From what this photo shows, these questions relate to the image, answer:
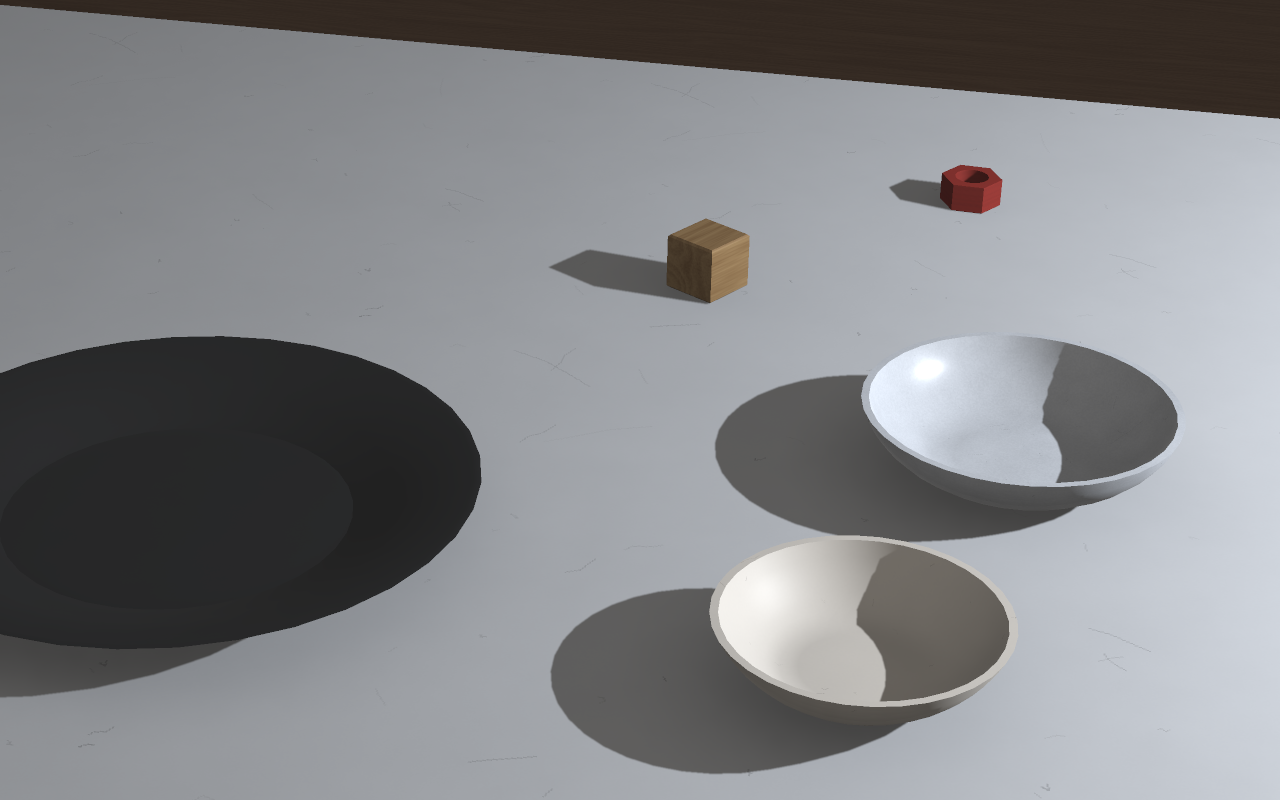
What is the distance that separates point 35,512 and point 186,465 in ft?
0.206

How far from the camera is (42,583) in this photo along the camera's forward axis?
88.5 cm

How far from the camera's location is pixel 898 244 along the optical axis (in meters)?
1.164

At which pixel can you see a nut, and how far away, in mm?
(971, 189), 1192 mm

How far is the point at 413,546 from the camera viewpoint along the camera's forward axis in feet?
2.915

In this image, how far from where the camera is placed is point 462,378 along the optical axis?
1037mm

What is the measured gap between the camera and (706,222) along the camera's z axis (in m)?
1.118

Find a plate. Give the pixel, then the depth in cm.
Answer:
[216,489], 94.5 cm

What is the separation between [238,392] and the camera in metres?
1.000

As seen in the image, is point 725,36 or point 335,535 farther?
point 725,36

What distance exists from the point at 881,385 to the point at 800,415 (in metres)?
0.042

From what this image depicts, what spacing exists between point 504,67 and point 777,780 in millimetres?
646

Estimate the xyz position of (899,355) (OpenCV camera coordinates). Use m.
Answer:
(0.105, -0.018, 1.002)

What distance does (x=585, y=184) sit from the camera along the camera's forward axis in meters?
1.218

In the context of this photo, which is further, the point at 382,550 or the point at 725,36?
the point at 725,36

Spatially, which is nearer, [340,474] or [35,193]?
[340,474]

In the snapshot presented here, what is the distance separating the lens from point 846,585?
88.0 centimetres

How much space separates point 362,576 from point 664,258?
1.047 feet

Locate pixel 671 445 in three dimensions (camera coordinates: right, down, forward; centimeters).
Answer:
(1.3, 1.8, 99.1)
